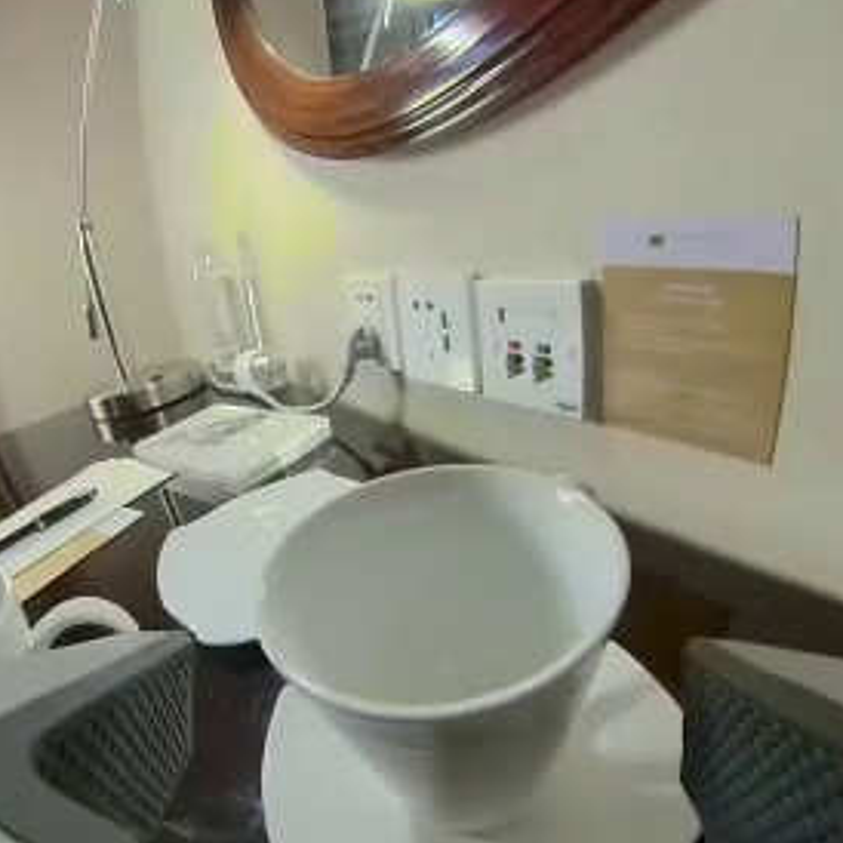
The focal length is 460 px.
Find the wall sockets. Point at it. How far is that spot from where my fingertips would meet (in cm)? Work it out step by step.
Where the fingertips would meet: pixel (410, 630), depth ≈ 10.7 cm
Wall sockets: pixel (496, 343), depth ≈ 31.6 cm
Ahead = object depth - fingertip depth = 31.6 - 10.7 = 20.9 cm
Right of the fingertips ≈ 4.7 cm
Down from the fingertips ≈ -10.2 cm
Distance = √(ahead² + right² + down²) = √(20.9² + 4.7² + (-10.2)²) = 23.7 cm
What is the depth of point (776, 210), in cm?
16.7
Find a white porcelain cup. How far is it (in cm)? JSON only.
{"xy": [438, 619], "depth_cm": 13.1}
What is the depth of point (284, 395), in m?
0.56
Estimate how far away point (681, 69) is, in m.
0.17
